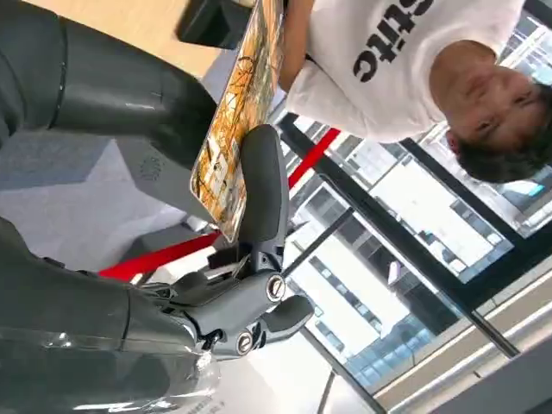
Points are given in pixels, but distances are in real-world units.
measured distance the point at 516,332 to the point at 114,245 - 3.53 m
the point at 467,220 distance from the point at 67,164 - 3.15 m
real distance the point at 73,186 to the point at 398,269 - 3.03 m
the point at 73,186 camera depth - 1.81 m
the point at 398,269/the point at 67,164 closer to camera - The point at 67,164
